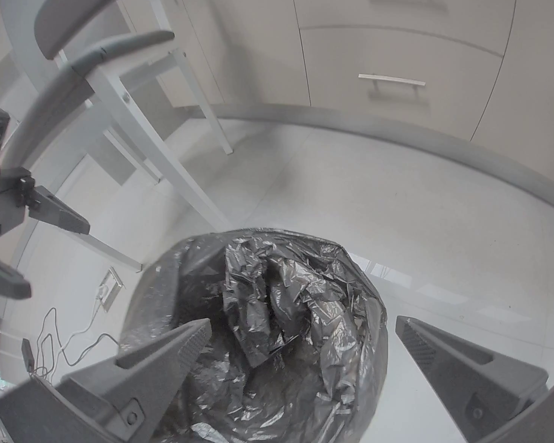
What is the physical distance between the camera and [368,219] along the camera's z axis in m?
0.418

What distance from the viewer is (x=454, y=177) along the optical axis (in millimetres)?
406

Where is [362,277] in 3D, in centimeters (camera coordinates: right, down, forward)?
(8.0, 5.3, 16.9)

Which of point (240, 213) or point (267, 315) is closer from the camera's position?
point (267, 315)

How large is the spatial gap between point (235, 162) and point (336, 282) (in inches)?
23.48

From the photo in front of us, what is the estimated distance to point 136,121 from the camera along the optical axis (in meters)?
0.208

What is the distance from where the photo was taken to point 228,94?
656mm

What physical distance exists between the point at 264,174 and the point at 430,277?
510 millimetres

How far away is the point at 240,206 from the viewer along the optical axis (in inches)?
21.27

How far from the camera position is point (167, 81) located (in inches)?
29.14

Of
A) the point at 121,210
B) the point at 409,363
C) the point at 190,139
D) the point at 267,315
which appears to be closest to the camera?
the point at 267,315

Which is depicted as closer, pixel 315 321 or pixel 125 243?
pixel 315 321

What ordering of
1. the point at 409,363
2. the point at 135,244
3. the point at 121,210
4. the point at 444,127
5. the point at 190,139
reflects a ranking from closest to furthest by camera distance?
1. the point at 409,363
2. the point at 444,127
3. the point at 135,244
4. the point at 121,210
5. the point at 190,139

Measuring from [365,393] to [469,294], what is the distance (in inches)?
14.94

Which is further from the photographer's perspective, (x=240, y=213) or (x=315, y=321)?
(x=240, y=213)

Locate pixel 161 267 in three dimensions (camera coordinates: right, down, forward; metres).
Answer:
(-0.108, 0.041, 0.166)

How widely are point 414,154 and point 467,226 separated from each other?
0.867 ft

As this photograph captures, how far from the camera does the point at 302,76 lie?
46.1 centimetres

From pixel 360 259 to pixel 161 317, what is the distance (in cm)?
35.9

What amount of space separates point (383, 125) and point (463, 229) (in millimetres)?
371

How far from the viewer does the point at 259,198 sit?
1.767 ft

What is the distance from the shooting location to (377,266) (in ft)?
1.181

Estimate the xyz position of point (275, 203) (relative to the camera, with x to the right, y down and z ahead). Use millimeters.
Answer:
(-3, -47, 513)
